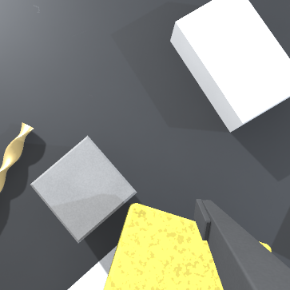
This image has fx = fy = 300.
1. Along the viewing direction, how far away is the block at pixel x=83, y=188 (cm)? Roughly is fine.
14 centimeters
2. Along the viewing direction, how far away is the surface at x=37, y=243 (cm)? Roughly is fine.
17 centimeters
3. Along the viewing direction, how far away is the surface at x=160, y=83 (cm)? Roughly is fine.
20 centimeters
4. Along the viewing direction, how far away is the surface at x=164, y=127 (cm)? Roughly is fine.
19 centimeters
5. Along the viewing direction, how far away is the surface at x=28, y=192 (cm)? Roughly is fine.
18 centimeters
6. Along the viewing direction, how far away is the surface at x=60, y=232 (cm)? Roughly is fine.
18 centimeters
